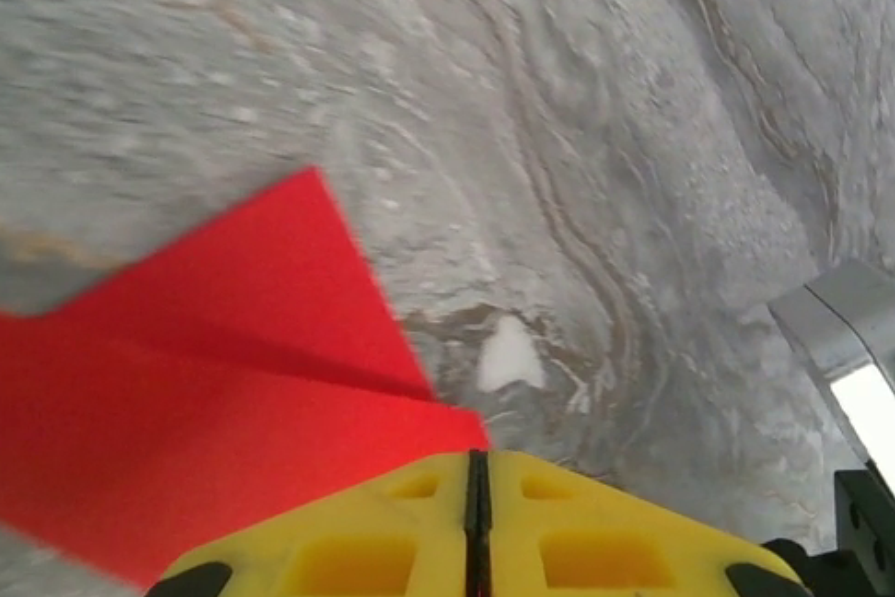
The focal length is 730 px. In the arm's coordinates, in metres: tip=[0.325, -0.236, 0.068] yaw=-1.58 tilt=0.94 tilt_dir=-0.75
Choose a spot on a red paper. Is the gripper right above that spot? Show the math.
Red paper: at (185, 404)
Where the gripper would land: (283, 454)
Gap right in the image ~ -0.018 m
Gap up in the image ~ 0.010 m
Image right, in the arm's axes = (cos(yaw), sin(yaw)) = (cos(-1.58), sin(-1.58)) = (-0.009, -1.000)
Image up, in the arm's axes = (-sin(yaw), cos(yaw)) = (1.000, -0.009)
Move = gap right * image right + gap up * image up = -0.018 * (-0.009, -1.000) + 0.010 * (1.000, -0.009) = (0.010, 0.018) m
New position = tip + move = (0.325, -0.236) + (0.010, 0.018) = (0.335, -0.218) m
Distance to move = sqrt(0.010**2 + 0.018**2) = 0.021 m
Lined up (within 0.02 m)? 0.021 >= 0.02, so no
